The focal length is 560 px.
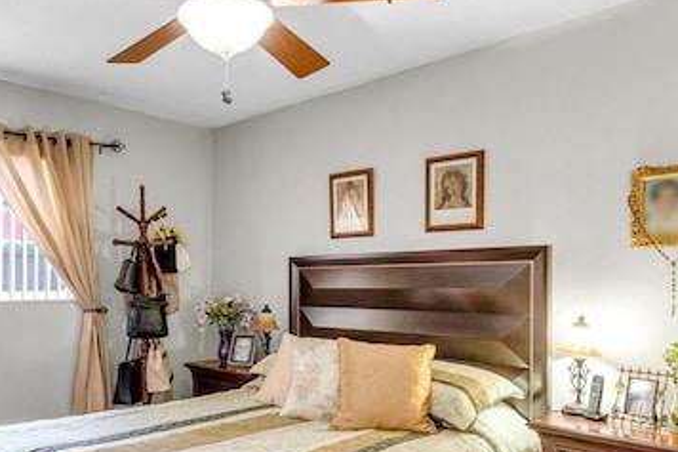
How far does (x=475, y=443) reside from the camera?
245 centimetres

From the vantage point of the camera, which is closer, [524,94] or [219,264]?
[524,94]

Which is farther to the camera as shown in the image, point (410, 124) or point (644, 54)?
point (410, 124)

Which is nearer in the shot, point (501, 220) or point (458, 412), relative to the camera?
point (458, 412)

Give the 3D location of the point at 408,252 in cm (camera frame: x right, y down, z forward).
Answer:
(41, 18, 351)

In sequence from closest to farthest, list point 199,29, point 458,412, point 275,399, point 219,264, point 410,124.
point 199,29 → point 458,412 → point 275,399 → point 410,124 → point 219,264

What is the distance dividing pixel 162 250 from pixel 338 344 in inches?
70.1

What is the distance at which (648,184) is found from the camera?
9.09 ft

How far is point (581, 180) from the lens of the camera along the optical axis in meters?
2.98

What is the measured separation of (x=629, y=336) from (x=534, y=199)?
2.66 feet

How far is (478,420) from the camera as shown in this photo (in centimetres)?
262

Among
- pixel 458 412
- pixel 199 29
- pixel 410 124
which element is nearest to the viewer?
pixel 199 29

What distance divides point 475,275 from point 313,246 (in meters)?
1.24

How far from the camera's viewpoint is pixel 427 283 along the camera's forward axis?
3379mm

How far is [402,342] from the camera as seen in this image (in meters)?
3.41

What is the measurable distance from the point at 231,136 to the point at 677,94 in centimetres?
305

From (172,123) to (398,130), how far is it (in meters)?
1.93

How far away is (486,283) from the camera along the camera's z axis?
3174 mm

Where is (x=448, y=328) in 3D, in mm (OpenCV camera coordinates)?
(609, 598, 3253)

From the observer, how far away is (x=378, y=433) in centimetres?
251

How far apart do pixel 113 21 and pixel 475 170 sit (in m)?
2.09

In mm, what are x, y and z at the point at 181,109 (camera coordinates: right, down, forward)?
(-1215, -880, 4225)

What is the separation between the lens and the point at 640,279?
2769 mm
